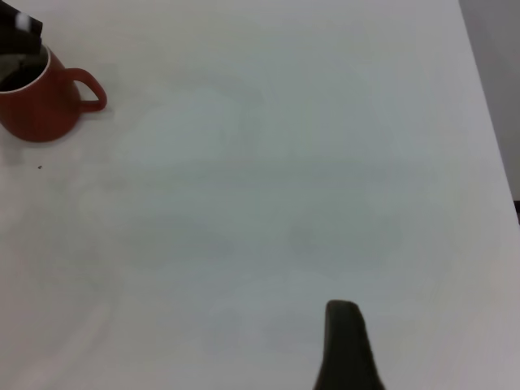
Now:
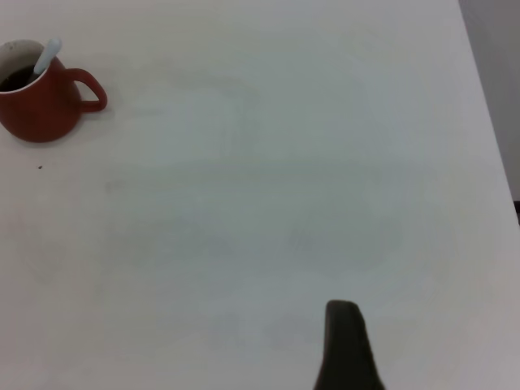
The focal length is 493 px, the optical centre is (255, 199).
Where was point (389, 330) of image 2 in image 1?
[389, 330]
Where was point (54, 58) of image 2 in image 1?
[54, 57]
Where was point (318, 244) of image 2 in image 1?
[318, 244]
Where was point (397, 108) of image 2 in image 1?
[397, 108]
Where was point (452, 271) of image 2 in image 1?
[451, 271]
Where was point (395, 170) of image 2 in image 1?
[395, 169]
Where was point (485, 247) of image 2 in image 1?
[485, 247]
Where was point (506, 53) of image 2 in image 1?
[506, 52]
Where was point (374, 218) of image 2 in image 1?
[374, 218]
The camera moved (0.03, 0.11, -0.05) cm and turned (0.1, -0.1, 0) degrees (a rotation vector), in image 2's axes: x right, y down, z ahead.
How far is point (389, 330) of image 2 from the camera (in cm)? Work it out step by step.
In image 1: (389, 330)
Lens distortion: small
With the camera's turn undone = (389, 330) rotated by (-0.1, 0.1, 0) degrees = (390, 331)
Parallax in x = 390 - 389 = 1 px, too small to triangulate
Depth by eye ≈ 47.5 cm
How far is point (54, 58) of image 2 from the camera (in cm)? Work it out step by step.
In image 1: (54, 57)
Lens distortion: small
With the camera's turn undone = (54, 57) rotated by (-0.1, 0.1, 0) degrees = (55, 58)
Parallax in x = 55 - 54 = 1 px, too small to triangulate
Depth by eye ≈ 54.0 cm
